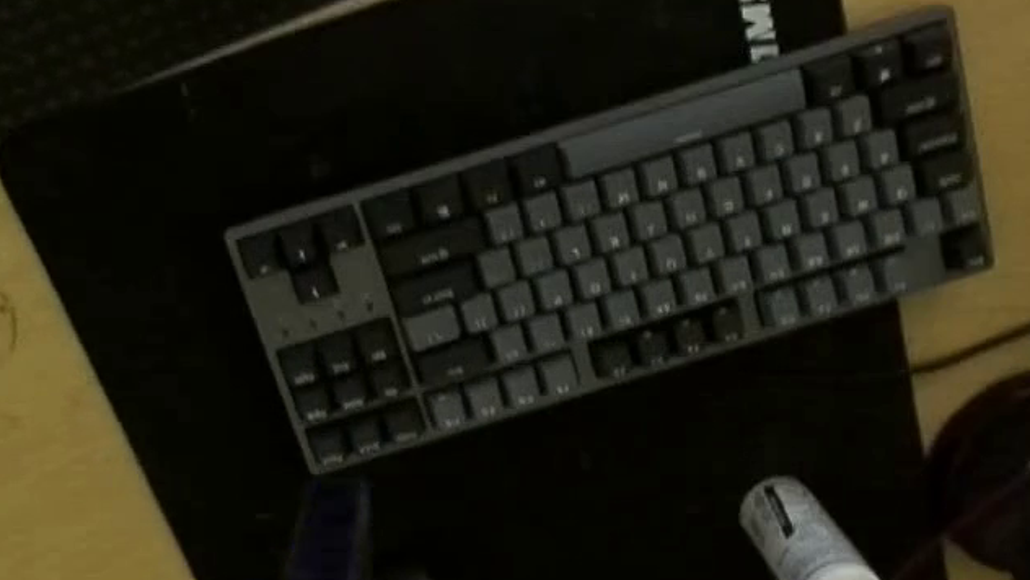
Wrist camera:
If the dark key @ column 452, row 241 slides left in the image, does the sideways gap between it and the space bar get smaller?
No
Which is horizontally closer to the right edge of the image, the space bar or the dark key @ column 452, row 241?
The space bar
